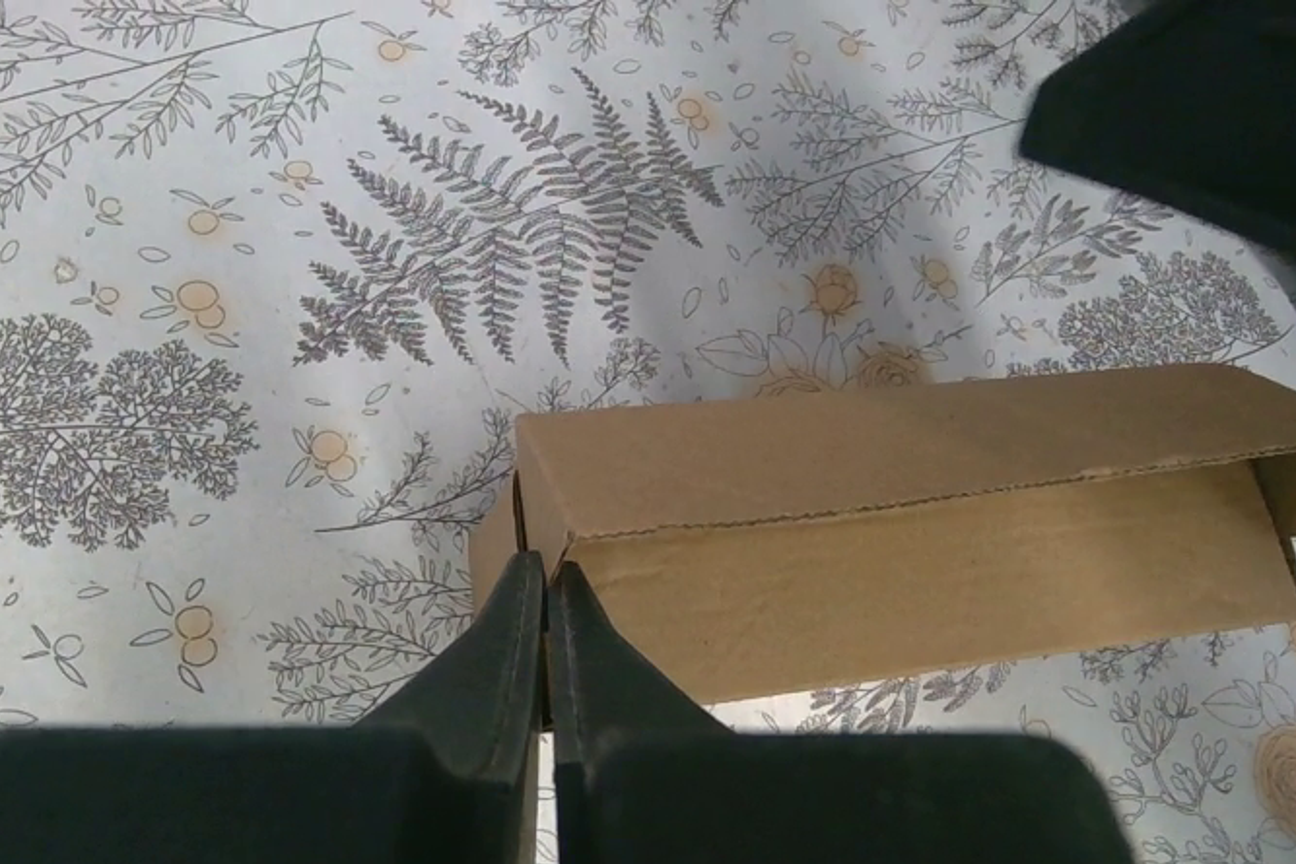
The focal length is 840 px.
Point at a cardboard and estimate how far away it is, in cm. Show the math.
Location: (853, 534)
Edges: (918, 387), (939, 666)
Size in the image = sqrt((939 - 918)^2 + (666 - 387)^2) = 280 px
Real size ≈ 5.9 cm
Depth = focal length * real size / size in the image = 840 * 5.9 / 280 = 17.7 cm
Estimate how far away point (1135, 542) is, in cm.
19.1
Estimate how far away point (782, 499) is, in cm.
13.7
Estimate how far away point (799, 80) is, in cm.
31.5
